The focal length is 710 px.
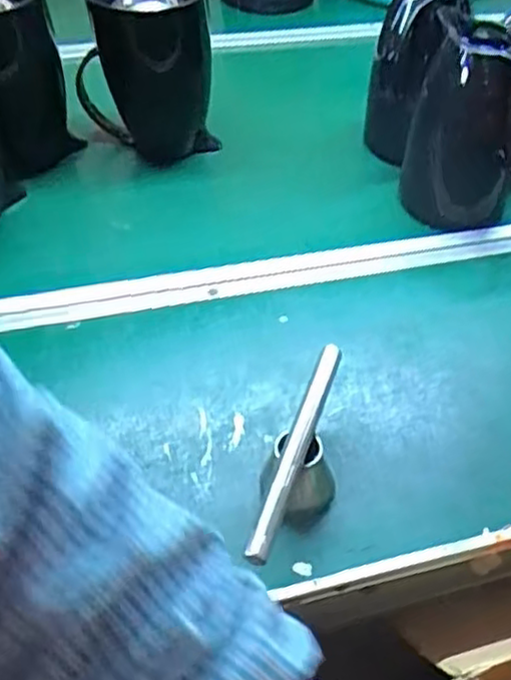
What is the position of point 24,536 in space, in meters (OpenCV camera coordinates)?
(-0.082, 0.071, 0.260)

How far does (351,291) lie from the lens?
2.472 ft

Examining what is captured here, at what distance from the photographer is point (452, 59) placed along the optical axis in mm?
768

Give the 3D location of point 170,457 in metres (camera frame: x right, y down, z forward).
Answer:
(-0.071, 0.100, 0.606)

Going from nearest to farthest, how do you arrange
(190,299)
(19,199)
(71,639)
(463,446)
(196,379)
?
(71,639)
(463,446)
(196,379)
(190,299)
(19,199)

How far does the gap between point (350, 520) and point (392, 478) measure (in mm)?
57

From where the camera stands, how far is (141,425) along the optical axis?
62.5cm

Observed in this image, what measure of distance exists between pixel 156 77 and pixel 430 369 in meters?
0.49

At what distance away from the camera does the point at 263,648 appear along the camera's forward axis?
26.4 centimetres

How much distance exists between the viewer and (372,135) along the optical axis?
37.05 inches

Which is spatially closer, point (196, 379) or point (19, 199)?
point (196, 379)

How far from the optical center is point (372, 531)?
55.2cm

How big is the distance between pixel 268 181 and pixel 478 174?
281mm

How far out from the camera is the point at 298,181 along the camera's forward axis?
983 millimetres

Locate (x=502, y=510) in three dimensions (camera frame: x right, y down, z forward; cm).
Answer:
(20.2, 14.0, 55.2)

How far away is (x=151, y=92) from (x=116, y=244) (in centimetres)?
19.0

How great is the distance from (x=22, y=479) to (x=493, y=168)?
693 millimetres

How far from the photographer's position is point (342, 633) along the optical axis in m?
0.66

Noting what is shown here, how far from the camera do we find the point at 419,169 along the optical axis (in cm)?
87.3

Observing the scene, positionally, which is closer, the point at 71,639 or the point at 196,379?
the point at 71,639

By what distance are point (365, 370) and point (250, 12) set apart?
860 mm

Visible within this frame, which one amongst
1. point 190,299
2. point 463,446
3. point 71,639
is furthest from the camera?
point 190,299

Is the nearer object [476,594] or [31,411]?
[31,411]
